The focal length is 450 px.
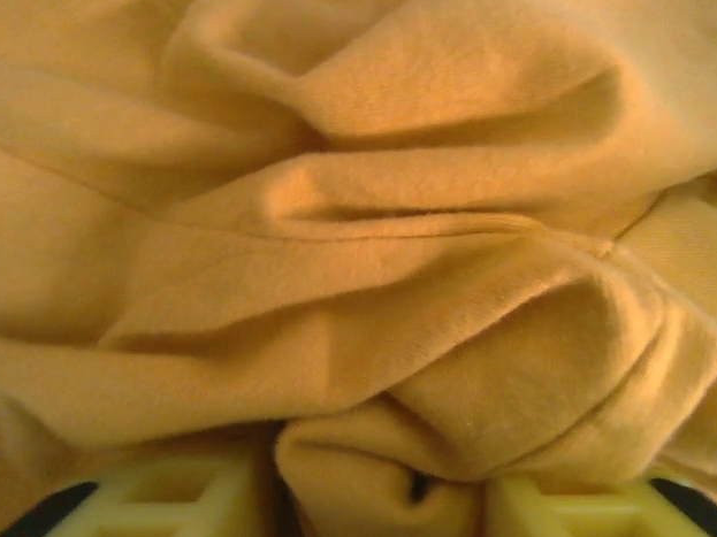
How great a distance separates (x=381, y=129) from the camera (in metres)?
0.07

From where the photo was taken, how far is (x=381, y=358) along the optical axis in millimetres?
61

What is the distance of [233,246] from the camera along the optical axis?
0.217 feet

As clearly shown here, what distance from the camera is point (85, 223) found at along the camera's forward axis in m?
0.08

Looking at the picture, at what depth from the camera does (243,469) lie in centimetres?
6.9

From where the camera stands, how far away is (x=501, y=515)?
6.3cm

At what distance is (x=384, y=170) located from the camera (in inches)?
2.53

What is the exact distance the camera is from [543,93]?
6.6cm

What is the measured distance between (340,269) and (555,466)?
38mm

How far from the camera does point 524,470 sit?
0.06 meters

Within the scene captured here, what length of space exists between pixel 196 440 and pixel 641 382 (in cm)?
6.8

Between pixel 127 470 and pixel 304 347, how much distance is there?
3.3 centimetres

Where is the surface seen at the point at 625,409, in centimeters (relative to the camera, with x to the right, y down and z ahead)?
(3.3, 1.8, 5.6)

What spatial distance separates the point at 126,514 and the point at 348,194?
5.2 centimetres

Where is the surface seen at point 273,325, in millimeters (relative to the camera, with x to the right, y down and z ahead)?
(-12, 8, 64)

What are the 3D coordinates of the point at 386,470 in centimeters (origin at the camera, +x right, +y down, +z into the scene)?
(0.4, 2.9, 6.4)

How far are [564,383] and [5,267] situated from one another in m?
0.09
